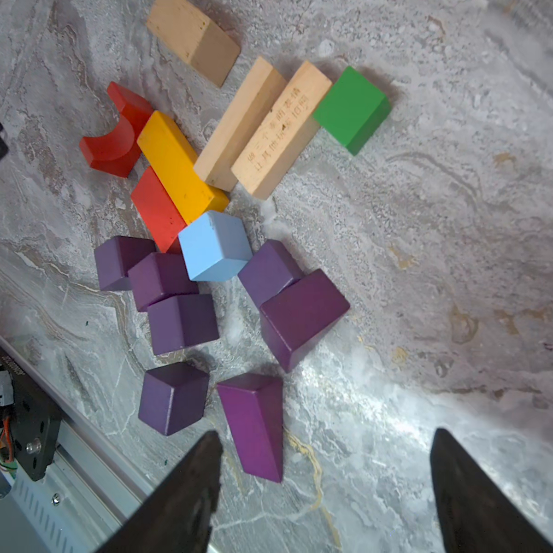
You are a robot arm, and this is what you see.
A person faces the camera. To push the light blue block located at (217, 252) toward the green block located at (352, 110), which way should they slide it, their right or left? Left.
To swap the places of the green block located at (352, 110) and the purple brick located at (251, 394), which way in the image must the green block located at (352, 110) move, left or right? Left.
